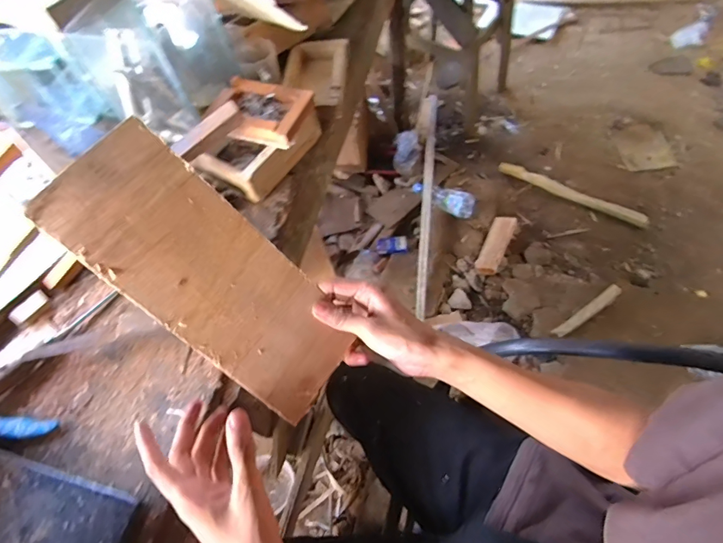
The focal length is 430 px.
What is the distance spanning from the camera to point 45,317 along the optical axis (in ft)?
1.94

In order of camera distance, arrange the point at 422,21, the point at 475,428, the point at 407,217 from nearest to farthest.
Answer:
1. the point at 475,428
2. the point at 407,217
3. the point at 422,21

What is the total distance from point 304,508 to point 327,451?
0.15 metres

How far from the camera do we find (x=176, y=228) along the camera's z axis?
0.37 metres

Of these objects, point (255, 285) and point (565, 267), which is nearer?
point (255, 285)

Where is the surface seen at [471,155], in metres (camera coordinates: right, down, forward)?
(0.440, -0.466, 1.721)

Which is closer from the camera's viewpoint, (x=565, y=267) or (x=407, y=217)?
(x=565, y=267)

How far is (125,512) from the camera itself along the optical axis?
433 millimetres

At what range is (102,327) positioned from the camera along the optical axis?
55.8 centimetres

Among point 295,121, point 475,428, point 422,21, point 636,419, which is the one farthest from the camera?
point 422,21

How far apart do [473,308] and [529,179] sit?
0.61 metres

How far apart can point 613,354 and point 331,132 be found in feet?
1.81

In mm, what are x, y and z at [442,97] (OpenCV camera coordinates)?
(351, -749, 1849)

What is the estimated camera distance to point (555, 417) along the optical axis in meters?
0.41

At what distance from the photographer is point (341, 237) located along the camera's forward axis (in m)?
1.52

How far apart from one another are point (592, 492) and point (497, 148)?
157.2 centimetres

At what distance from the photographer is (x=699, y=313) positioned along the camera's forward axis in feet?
4.24

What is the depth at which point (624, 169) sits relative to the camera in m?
1.65

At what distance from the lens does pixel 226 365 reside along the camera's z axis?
0.39 m

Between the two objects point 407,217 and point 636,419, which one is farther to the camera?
point 407,217

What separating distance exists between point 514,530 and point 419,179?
1.32 metres

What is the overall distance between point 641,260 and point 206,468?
4.906ft

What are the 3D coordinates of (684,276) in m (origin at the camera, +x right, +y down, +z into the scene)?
(1.026, 0.016, 1.365)
